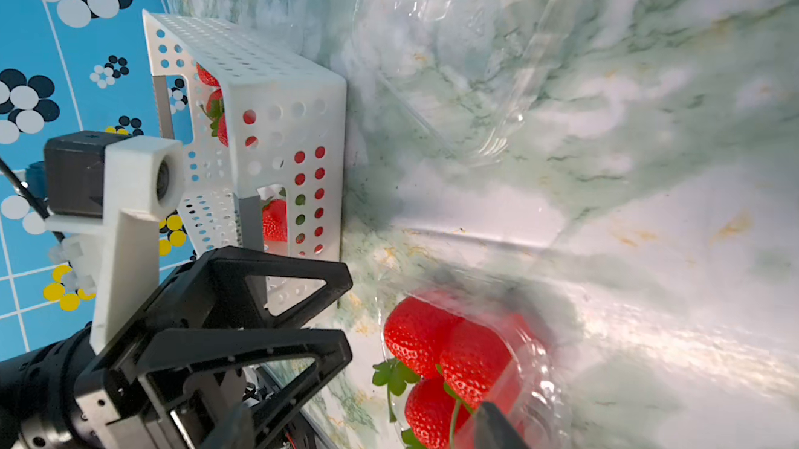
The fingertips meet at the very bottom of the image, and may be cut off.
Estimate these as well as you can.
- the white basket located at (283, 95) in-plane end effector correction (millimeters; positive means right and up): [-37, 36]
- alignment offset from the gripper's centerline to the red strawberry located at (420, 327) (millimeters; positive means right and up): [34, -52]
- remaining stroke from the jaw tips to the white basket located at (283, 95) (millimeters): 156
